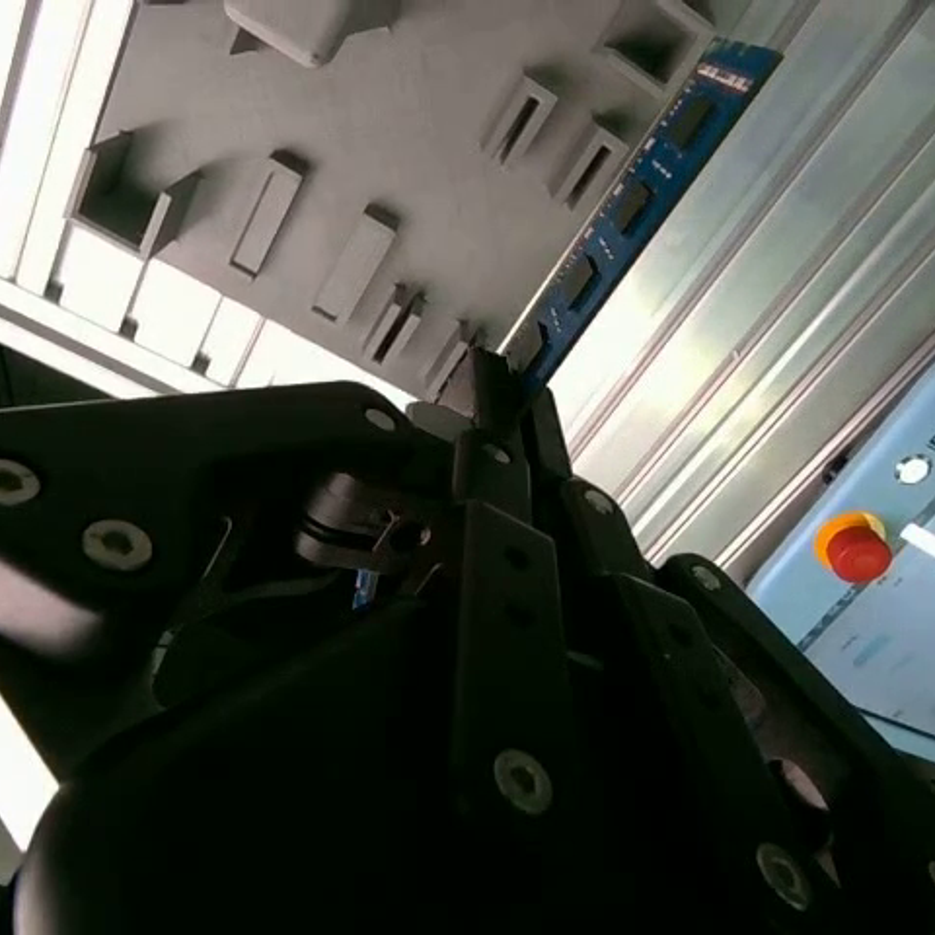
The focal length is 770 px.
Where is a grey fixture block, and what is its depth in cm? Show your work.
Position in the image: (373, 238)
Edge pixels: (327, 316), (385, 215)
Span in pixels = sqrt((385 - 327)**2 + (316 - 215)**2) = 116 px
Physical span ~ 5.6 cm
Distance = focal length * physical span / span in pixels = 770 * 5.6 / 116 = 37.2 cm
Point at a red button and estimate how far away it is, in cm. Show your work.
Position in the image: (861, 556)
Edge pixels: (837, 534), (880, 577)
Span in pixels = sqrt((880 - 837)**2 + (577 - 534)**2) = 61 px
Physical span ~ 3.0 cm
Distance = focal length * physical span / span in pixels = 770 * 3.0 / 61 = 37.9 cm
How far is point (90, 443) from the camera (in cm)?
8.2
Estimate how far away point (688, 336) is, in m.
0.386
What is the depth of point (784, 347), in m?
0.388
